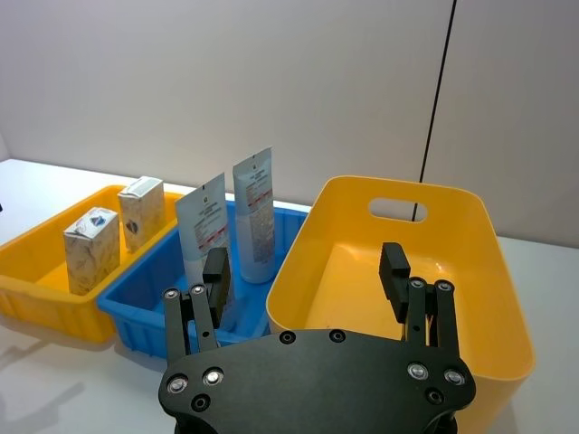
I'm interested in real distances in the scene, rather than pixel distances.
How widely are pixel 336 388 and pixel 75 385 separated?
359mm

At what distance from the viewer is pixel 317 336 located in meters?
0.123

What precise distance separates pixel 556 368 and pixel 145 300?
464 millimetres

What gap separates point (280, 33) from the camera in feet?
1.822

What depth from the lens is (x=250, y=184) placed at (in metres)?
0.402

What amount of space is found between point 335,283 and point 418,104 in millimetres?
305

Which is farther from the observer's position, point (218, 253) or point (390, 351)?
point (218, 253)

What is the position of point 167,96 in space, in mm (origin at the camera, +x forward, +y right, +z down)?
(671, -234, -226)

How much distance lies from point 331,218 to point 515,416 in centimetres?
30.1

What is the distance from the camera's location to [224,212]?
365 millimetres

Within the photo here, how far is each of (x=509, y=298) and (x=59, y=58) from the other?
33.81 inches

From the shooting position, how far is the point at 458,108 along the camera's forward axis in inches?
20.96

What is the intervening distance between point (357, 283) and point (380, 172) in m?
0.225

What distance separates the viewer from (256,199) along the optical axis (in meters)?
0.418

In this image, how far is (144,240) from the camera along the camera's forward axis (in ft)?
1.694

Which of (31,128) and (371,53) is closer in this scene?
(371,53)

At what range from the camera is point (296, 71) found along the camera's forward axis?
57.8cm

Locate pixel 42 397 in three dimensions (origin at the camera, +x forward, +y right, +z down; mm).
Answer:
(345, -243, 178)

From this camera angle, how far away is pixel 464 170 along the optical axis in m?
0.572

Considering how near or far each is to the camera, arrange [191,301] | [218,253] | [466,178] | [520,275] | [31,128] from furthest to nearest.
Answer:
[31,128]
[466,178]
[520,275]
[218,253]
[191,301]

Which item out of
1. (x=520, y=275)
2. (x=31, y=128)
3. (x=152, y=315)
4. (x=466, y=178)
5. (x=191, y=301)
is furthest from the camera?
(x=31, y=128)

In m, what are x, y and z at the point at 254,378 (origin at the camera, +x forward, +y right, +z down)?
(0.110, -0.011, 0.051)

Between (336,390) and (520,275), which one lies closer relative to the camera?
(336,390)
